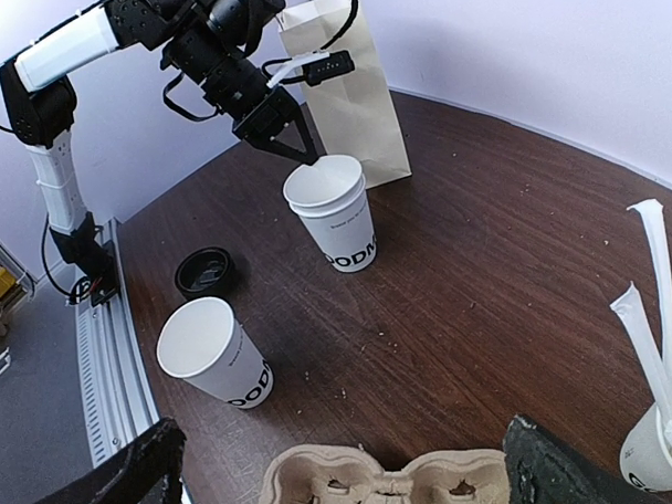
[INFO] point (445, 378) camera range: 33.7 centimetres
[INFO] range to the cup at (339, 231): 41.2 centimetres
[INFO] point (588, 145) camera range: 49.8 centimetres
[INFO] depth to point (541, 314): 34.5 centimetres
